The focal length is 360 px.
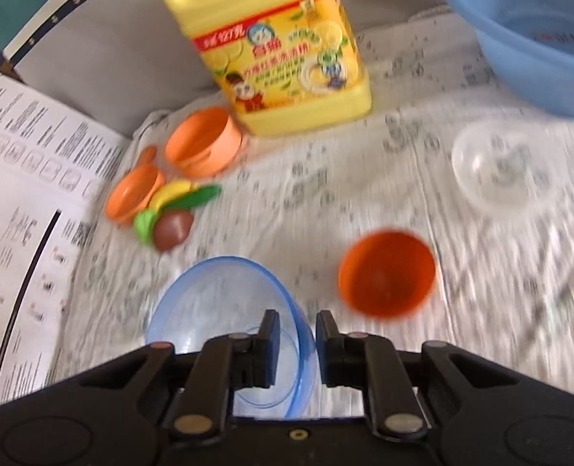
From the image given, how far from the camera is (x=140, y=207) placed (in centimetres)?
40.2

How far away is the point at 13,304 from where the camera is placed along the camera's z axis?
1.323 feet

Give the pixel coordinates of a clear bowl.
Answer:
(496, 167)

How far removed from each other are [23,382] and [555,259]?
616 millimetres

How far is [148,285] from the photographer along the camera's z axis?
36.1cm

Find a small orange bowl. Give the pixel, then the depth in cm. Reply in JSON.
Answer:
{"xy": [385, 273], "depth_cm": 25.1}

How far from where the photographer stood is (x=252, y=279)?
0.545 feet

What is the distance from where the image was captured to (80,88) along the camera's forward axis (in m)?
0.56

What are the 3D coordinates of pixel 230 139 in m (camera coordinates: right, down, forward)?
(-0.064, -0.106, 0.393)

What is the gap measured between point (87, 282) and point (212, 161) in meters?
0.23

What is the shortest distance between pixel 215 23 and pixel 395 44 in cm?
21.5

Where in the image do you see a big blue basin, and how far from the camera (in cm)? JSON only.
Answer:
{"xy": [568, 25], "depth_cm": 28.6}

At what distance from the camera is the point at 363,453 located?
49mm

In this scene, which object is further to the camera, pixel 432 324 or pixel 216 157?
pixel 216 157

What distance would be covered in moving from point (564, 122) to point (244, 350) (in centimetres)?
33.7

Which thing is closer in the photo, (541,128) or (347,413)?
(347,413)

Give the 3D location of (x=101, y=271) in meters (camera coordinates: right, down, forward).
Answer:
(-0.238, 0.049, 0.414)

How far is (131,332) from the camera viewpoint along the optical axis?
33.6cm

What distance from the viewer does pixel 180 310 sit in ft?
0.58

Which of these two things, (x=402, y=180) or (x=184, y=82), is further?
(x=184, y=82)
